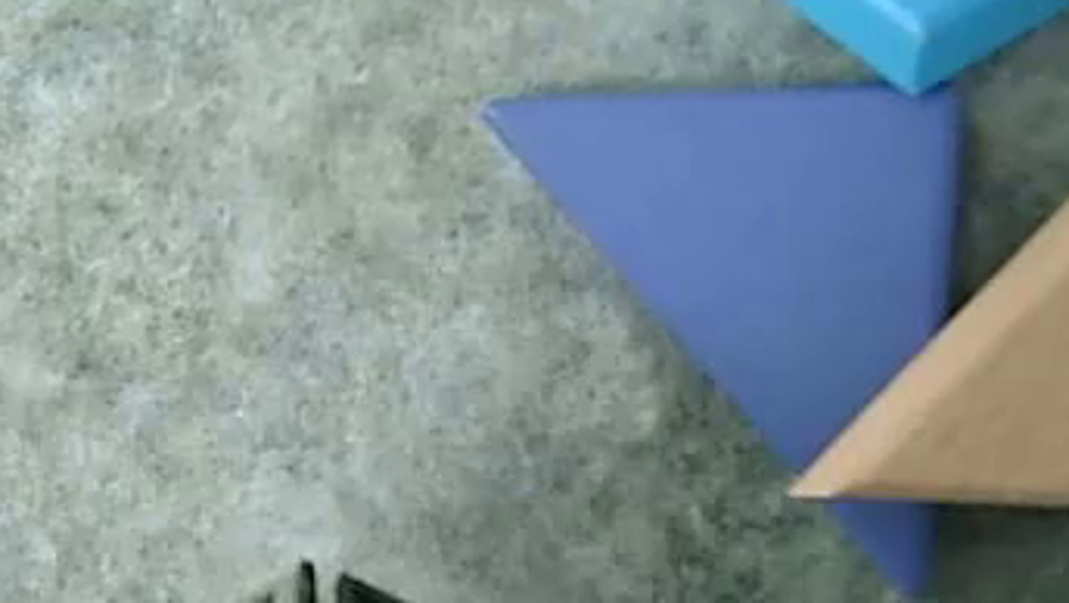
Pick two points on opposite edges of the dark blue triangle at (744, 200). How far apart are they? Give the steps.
Physical span ≈ 2.7 cm
Edge pixels: (637, 294), (873, 87)
Span in pixels = √((873 - 637)² + (294 - 87)²) = 314 px
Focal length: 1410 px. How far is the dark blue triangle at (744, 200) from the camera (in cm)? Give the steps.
Distance from the camera = focal length · physical span / span in pixels = 1410 · 2.7 / 314 = 12.1 cm
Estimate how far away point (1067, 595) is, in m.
0.124
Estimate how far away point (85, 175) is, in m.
0.150
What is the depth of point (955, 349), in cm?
11.7
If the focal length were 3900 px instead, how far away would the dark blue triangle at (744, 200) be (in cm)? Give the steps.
Distance from the camera = focal length · physical span / span in pixels = 3900 · 2.7 / 314 = 33.5 cm
